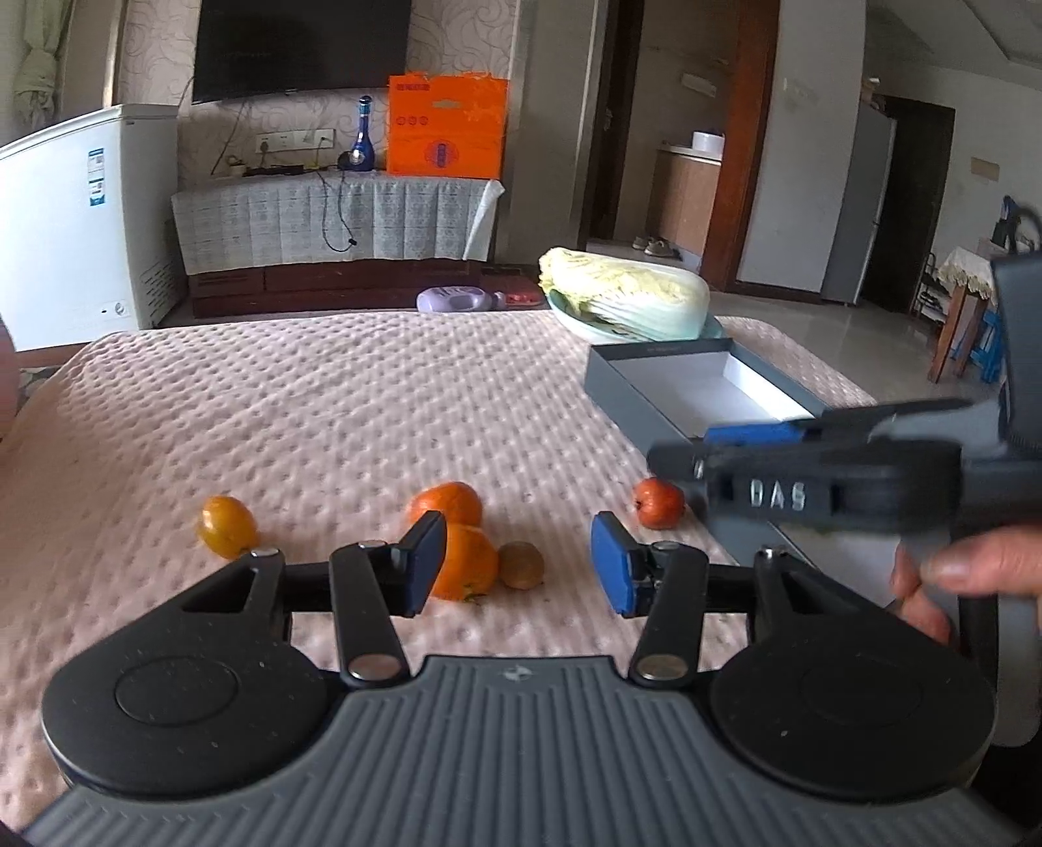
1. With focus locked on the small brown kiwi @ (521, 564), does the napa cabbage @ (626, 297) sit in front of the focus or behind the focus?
Behind the focus.
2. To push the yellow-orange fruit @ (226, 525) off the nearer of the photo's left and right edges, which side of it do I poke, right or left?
Right.
